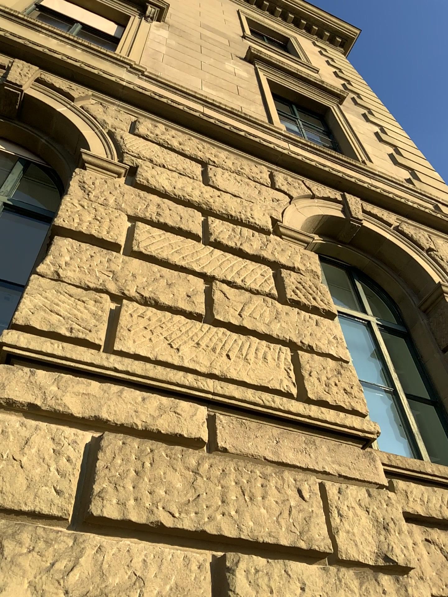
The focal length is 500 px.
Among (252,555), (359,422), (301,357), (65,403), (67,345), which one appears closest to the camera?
(252,555)

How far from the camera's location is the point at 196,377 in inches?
121

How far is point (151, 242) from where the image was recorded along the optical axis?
392 centimetres

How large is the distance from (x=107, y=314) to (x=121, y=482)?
1.13m

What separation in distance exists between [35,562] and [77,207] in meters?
2.56

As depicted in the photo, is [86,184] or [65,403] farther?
[86,184]

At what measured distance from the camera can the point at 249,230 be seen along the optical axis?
4.77 m

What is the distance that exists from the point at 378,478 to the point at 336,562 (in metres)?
0.73

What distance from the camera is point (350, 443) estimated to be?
10.7ft

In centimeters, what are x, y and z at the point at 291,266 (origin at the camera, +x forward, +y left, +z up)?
(458, -63, 25)

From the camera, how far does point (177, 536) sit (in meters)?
2.30

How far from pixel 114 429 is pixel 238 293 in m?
1.61

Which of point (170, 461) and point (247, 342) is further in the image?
point (247, 342)

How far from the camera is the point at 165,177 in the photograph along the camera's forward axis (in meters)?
4.81

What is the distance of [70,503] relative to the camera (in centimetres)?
218

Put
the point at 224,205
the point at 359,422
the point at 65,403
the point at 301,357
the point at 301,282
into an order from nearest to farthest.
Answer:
1. the point at 65,403
2. the point at 359,422
3. the point at 301,357
4. the point at 301,282
5. the point at 224,205

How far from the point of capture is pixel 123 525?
2.24 m

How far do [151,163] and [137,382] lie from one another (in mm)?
2732

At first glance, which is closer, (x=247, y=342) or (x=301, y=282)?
(x=247, y=342)

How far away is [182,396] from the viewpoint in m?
2.94

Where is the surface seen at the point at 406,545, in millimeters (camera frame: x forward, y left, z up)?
(2746, -1010, -1397)

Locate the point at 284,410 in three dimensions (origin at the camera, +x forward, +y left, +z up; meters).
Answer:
(3.16, -0.39, -0.75)

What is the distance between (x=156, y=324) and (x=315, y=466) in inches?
51.8
